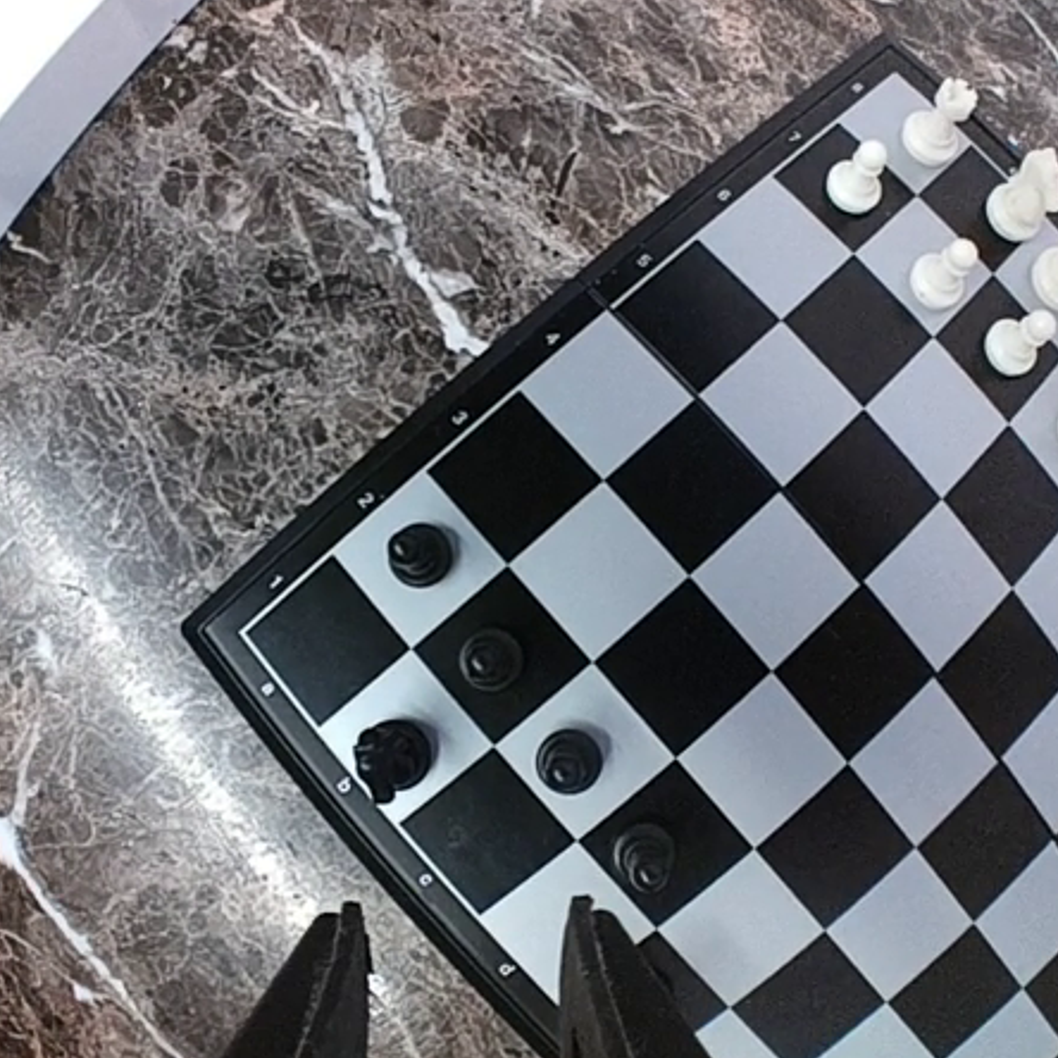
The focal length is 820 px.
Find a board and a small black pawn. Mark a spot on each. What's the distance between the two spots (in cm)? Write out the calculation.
Board: at (794, 554), depth ≈ 19.1 cm
Small black pawn: at (570, 758), depth ≈ 18.7 cm
Gap across the image ≈ 7.4 cm
Depth gap = 19.1 - 18.7 = 0.4 cm
Distance = sqrt(gap across the image^2 + depth gap^2) = sqrt(7.4^2 + 0.4^2) = 7.4 cm
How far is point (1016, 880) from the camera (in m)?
0.172
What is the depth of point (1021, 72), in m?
0.212
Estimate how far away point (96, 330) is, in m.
0.243
